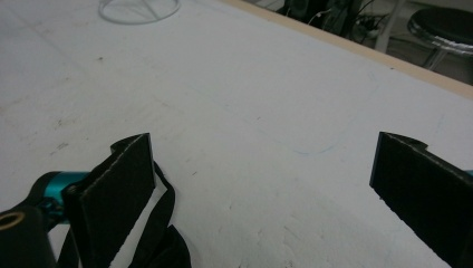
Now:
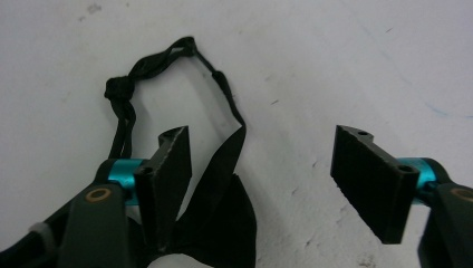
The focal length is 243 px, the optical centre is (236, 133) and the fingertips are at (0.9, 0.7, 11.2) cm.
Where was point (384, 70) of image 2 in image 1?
[262, 139]
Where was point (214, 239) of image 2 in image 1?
out of view
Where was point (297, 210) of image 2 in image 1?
[224, 243]
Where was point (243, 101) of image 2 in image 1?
[172, 177]
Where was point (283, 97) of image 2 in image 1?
[200, 169]
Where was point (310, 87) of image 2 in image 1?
[217, 159]
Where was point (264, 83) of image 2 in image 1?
[186, 163]
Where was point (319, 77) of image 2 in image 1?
[221, 152]
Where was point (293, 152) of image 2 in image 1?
[213, 202]
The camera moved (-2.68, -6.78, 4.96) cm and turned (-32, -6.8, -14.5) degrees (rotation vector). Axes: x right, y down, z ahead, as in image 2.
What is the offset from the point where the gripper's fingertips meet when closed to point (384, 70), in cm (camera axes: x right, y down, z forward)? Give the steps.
Same point in image 1: (262, 139)
Lens distortion: small
With the camera's turn undone = (262, 139) rotated by (32, 6.8, 14.5) degrees = (315, 2)
Shift in x = 315 - 384 = -69 px
Pixels from centre = 315 - 236 = 79 px
Depth = (focal length * move right - pixels from centre * move ahead) / shift = (243 * (-2.68) - 79 * 4.96) / (-69) = (-651.24 - 391.84) / (-69) = -1043.08 / (-69) = 15.1 cm
Right of the camera = (x - centre x) * depth / focal length = (384 - 236) * 15.1 / 243 = 9.2 cm
Down from the camera = (y - centre y) * depth / focal length = (70 - 133) * 15.1 / 243 = -3.9 cm
From the fingertips = (right, down, depth) - fingertips = (9.2, -3.9, 15.1) - (0.9, 0.7, 11.2) = (8.3, -4.6, 3.9) cm
Between the fingers? no
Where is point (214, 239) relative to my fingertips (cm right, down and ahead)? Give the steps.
Same point in image 1: out of view, so can't triangulate
Depth ≈ 10.9 cm
Right of the camera = (x - centre x) * depth / focal length = (214 - 236) * 10.9 / 243 = -1.0 cm
Down from the camera = (y - centre y) * depth / focal length = (239 - 133) * 10.9 / 243 = 4.8 cm
From the fingertips = (right, down, depth) - fingertips = (-1.0, 4.8, 10.9) - (0.9, 0.7, 11.2) = (-1.9, 4.1, -0.3) cm
Between the fingers? no
